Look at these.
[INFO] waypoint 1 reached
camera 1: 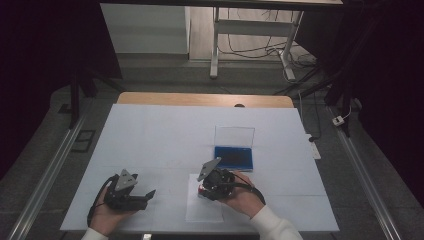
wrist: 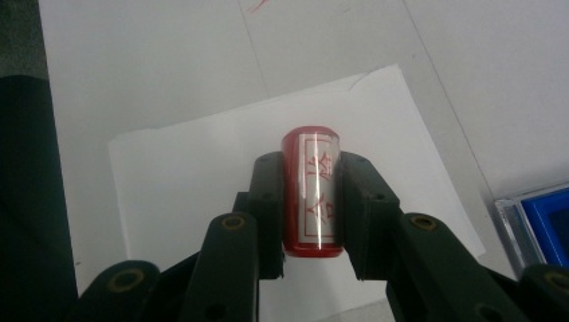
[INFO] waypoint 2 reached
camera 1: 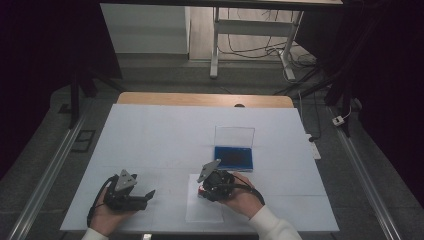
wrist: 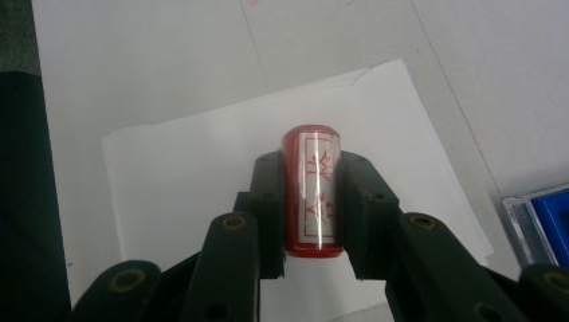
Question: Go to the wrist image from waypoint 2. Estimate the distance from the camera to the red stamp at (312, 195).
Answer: 9.1 cm

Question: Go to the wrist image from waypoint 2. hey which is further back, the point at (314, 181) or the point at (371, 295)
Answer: the point at (371, 295)

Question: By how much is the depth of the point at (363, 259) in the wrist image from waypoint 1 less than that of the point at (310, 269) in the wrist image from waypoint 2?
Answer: 4.9 cm

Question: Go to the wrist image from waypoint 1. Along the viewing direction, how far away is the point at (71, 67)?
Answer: 15.1 cm

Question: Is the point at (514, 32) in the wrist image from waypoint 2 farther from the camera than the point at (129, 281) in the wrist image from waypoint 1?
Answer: yes

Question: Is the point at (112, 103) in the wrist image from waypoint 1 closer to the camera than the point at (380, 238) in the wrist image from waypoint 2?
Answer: no

